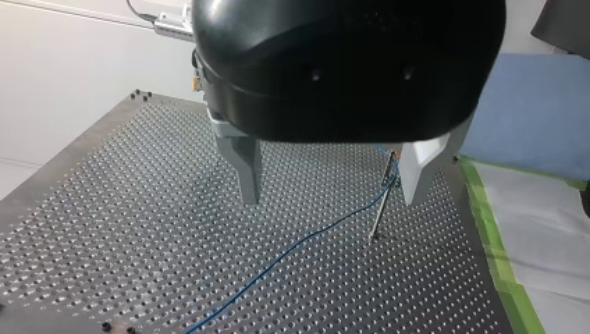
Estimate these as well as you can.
- What's the distance to the spot at column 573, row 152 from the camera position? Roughly is fine.
- 1.2 m.
- What's the distance to the spot at column 509, row 78 from the camera position? Roughly is fine.
- 1.3 m.
- What's the distance to the spot at column 49, row 93 from the camera position? Roughly is fine.
- 1.6 m.
- What's the distance to the spot at column 529, row 78 from the camera position? Roughly is fine.
- 1.3 m.
